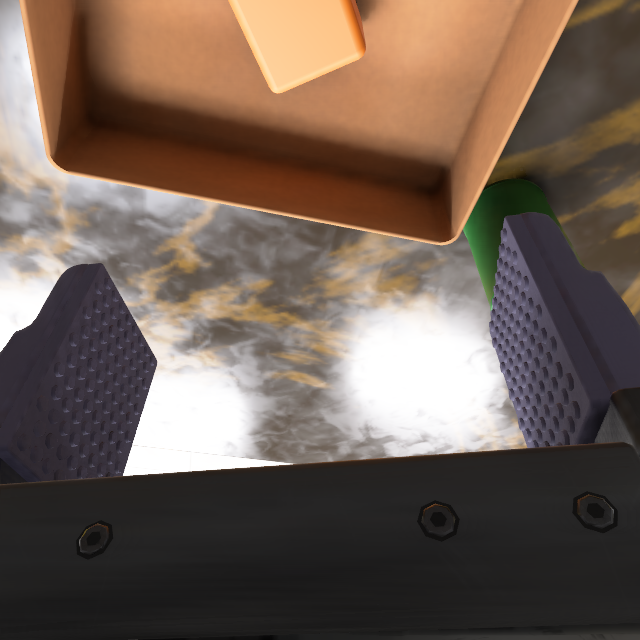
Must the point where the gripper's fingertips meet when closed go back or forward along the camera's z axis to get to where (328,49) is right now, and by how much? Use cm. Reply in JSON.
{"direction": "forward", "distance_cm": 9.9}

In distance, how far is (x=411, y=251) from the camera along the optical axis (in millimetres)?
378

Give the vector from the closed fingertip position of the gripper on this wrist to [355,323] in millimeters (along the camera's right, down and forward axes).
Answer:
(34, 9, 301)

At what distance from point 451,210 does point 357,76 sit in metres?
0.095

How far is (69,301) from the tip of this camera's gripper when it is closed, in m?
0.056

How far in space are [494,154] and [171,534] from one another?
0.252 m

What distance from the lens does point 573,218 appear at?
1.168ft

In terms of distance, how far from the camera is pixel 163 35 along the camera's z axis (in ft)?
0.892

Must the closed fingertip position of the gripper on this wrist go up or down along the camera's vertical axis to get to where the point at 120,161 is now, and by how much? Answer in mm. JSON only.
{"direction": "up", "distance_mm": 84}

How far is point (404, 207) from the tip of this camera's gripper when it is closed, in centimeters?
20.5

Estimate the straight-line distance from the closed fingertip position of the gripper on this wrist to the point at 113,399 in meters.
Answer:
0.054

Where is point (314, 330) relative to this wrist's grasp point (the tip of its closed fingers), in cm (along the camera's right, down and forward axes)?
(-0.2, 1.5, 30.8)

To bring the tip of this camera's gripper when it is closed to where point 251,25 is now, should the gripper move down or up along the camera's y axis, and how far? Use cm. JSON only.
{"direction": "up", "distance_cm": 12.5}

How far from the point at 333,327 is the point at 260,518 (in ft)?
1.226

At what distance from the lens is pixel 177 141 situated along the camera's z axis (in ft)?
1.020

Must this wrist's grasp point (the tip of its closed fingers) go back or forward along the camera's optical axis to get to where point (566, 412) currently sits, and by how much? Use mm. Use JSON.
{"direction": "back", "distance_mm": 44}

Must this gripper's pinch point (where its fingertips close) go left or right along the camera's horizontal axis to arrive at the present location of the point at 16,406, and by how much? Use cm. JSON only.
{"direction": "left", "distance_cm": 5.3}

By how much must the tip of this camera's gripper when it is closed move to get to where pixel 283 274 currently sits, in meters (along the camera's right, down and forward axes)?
(-0.025, -0.030, 0.263)

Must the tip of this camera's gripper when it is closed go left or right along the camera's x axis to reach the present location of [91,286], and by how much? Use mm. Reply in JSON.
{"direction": "left", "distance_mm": 50}

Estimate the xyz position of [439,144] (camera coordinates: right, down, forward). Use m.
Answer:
(0.074, -0.109, 0.314)
